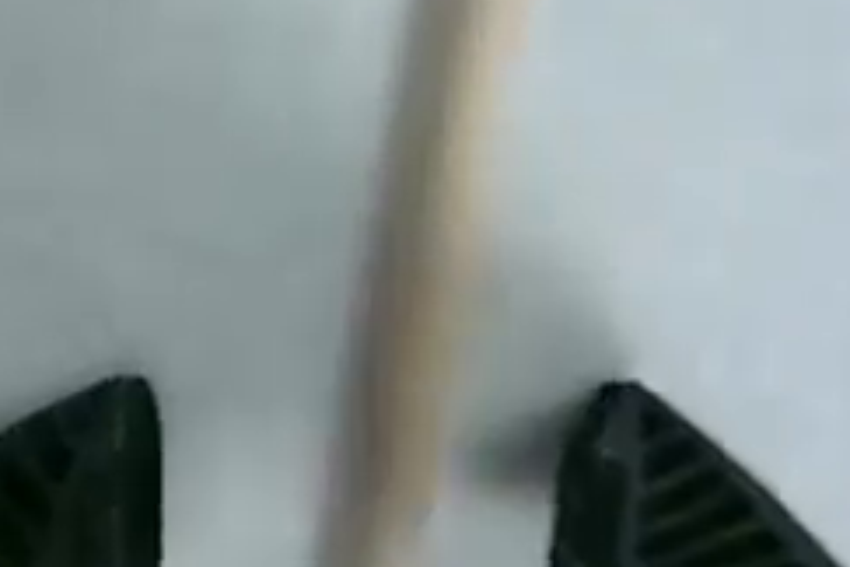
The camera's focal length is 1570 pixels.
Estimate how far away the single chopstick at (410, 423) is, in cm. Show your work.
Physical size ≈ 1.0 cm
Opposite edges: (344, 412), (451, 431)
Apparent size = √((451 − 344)² + (431 − 412)²) = 109 px
Distance = focal length × physical size ÷ apparent size = 1570 × 1.0 ÷ 109 = 14.4 cm
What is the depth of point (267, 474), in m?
0.146
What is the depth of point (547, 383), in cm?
14.4
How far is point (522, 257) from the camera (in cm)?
14.1
